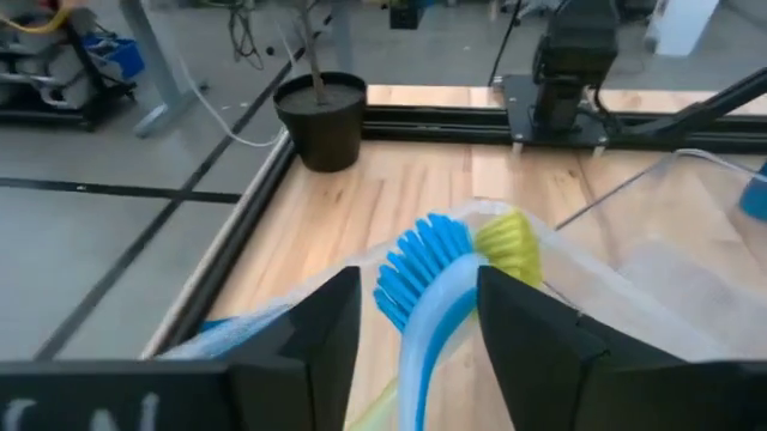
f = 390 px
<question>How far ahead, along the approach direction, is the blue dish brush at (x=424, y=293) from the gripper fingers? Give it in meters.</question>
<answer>0.070</answer>
